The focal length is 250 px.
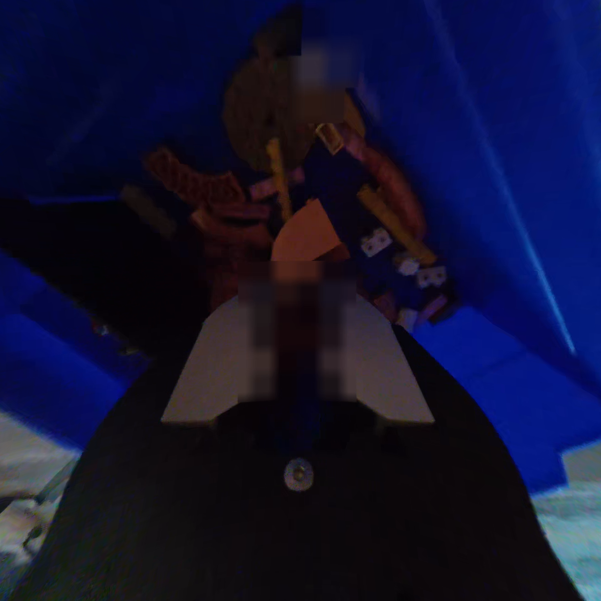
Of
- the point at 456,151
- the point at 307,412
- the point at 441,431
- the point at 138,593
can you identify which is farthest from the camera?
the point at 307,412

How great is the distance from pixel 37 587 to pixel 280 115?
0.534 feet

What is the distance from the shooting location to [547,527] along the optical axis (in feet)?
4.305

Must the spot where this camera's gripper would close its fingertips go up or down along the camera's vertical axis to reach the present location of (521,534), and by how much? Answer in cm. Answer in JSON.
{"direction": "down", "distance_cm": 5.2}

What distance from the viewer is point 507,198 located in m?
0.076

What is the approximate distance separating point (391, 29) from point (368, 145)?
52 mm

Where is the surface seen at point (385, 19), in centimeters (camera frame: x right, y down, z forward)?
(2.5, -8.2, 7.4)

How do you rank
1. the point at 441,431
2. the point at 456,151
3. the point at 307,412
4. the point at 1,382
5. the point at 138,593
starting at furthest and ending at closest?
1. the point at 1,382
2. the point at 307,412
3. the point at 456,151
4. the point at 441,431
5. the point at 138,593

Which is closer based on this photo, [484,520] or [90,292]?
[484,520]

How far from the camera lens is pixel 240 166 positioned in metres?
0.138

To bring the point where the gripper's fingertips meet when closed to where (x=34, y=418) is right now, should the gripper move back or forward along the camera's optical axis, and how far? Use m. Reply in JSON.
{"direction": "forward", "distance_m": 0.021}

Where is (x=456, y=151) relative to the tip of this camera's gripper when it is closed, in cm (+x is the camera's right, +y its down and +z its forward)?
(5.2, -3.8, -6.1)

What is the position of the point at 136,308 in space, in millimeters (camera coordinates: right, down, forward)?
(-73, 4, 111)

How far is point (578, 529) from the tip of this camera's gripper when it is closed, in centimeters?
219.2

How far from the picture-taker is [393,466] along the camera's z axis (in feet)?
0.166

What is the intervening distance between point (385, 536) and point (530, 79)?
89mm

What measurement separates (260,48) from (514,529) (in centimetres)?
17.5

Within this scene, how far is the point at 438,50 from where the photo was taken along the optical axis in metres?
0.064

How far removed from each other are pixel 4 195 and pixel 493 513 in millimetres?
173

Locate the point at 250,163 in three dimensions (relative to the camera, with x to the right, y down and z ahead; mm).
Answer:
(-27, -73, 135)

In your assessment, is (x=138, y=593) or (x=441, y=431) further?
(x=441, y=431)

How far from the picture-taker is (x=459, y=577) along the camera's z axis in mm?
38

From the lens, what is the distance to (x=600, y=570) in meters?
1.426

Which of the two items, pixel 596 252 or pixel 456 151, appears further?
pixel 456 151

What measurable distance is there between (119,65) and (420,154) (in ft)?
0.366

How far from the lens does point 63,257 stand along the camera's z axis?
98 millimetres

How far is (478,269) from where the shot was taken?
0.396 ft
